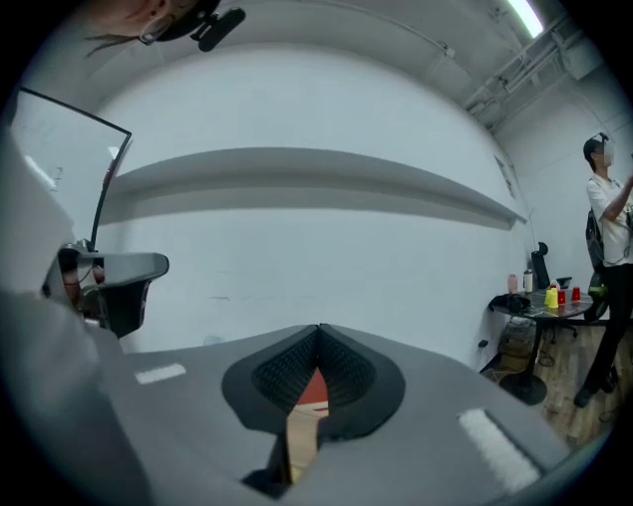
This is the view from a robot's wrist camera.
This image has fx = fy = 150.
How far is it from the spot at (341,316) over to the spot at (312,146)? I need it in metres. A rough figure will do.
around 0.60 m
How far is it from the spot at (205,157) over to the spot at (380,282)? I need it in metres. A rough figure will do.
around 0.81 m
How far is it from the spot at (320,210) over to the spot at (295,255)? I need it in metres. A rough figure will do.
around 0.20 m
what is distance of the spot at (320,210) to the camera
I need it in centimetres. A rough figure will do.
around 58 cm
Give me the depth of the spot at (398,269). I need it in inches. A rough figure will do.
around 24 in
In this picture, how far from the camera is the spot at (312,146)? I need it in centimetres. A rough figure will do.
around 43 cm
